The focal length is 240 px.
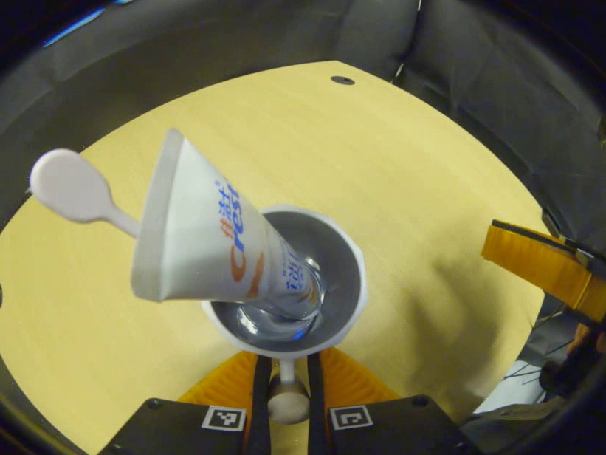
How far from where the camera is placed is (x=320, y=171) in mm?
297

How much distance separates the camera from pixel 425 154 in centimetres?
34.4

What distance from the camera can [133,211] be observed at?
0.250 meters

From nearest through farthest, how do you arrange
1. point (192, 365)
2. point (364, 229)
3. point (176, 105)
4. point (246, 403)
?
point (246, 403)
point (192, 365)
point (364, 229)
point (176, 105)

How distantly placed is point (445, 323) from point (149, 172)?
1.494 feet

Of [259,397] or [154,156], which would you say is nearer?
[259,397]

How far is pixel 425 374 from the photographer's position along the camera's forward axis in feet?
0.646

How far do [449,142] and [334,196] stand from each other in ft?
1.028

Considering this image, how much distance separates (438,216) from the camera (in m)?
0.291

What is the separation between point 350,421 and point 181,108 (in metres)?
0.505

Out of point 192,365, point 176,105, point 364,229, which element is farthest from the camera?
point 176,105

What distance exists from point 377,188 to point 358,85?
0.340m

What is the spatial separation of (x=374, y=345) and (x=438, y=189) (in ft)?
0.860

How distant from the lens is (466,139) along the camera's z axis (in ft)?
1.310

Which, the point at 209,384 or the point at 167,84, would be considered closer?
the point at 209,384

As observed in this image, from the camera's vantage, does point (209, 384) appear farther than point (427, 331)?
No

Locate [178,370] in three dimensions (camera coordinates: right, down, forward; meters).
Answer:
(-0.130, 0.170, 0.180)

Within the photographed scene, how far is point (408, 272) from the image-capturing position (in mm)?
251

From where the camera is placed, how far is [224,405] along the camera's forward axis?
0.066 metres

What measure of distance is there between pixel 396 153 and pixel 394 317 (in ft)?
0.882

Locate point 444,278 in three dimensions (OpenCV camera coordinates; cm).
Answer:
(18.0, 6.7, 25.2)

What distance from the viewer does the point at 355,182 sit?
0.296m

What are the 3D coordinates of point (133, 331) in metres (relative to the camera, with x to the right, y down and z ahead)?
(-0.190, 0.130, 0.191)
